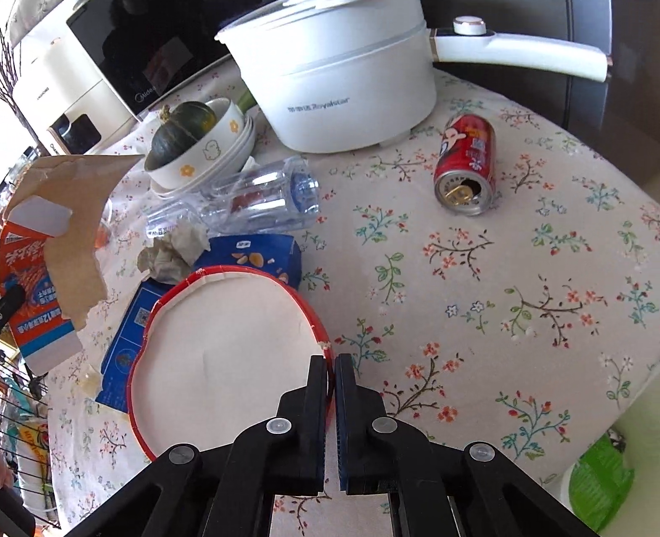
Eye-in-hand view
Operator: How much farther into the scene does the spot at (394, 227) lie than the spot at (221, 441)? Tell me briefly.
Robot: About 12.9 centimeters further away.
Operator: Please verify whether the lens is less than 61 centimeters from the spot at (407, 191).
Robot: Yes
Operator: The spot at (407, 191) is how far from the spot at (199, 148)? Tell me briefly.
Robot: approx 24.4 centimeters
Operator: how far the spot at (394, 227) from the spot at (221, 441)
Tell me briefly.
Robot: 20.5 centimeters
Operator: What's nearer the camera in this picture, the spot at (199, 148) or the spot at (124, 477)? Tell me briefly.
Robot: It looks like the spot at (124, 477) is nearer.
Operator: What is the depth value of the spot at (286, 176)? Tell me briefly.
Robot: Its depth is about 23.2 centimeters.
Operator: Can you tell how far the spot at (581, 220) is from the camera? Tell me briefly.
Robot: Close to 18.4 centimeters.
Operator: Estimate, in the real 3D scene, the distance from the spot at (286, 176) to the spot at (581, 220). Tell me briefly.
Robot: They're about 25.6 centimeters apart.
